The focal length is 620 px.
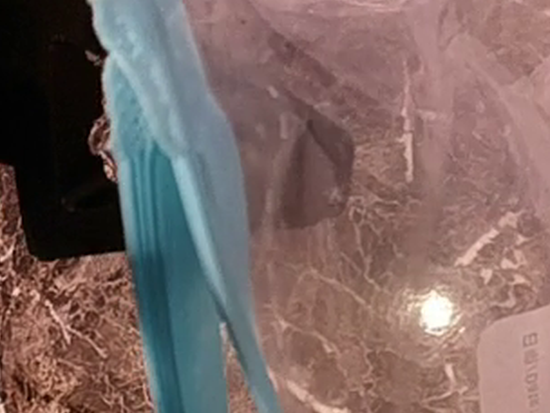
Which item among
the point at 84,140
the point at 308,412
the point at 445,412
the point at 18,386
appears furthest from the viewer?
the point at 18,386

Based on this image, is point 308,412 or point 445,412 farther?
point 308,412

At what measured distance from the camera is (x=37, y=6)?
0.358 ft

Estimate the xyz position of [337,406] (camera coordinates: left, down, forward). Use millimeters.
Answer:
(-28, 90, 268)

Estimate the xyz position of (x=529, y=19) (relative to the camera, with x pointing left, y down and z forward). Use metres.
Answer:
(-0.137, -0.105, 0.310)

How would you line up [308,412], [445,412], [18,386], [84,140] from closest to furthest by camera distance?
1. [84,140]
2. [445,412]
3. [308,412]
4. [18,386]

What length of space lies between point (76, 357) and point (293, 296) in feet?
0.549

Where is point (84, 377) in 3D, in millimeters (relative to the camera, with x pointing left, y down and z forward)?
(121, 104, 366)

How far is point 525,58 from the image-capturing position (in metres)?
0.299

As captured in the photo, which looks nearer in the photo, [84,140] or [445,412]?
[84,140]

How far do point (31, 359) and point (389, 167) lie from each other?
27.5 cm

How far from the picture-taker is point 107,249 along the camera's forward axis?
0.413 feet

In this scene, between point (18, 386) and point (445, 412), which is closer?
point (445, 412)

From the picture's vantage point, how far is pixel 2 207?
504mm

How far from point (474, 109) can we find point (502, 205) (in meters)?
0.054

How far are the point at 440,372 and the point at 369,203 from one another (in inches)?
3.51

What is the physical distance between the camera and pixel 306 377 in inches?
10.98

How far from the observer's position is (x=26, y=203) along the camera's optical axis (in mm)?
128

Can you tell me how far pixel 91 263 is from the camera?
408 mm

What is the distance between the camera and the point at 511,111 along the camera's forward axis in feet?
0.946

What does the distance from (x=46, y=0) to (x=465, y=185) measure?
22.4 cm

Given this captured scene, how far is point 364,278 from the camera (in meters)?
0.289

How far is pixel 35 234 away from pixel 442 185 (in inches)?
8.18
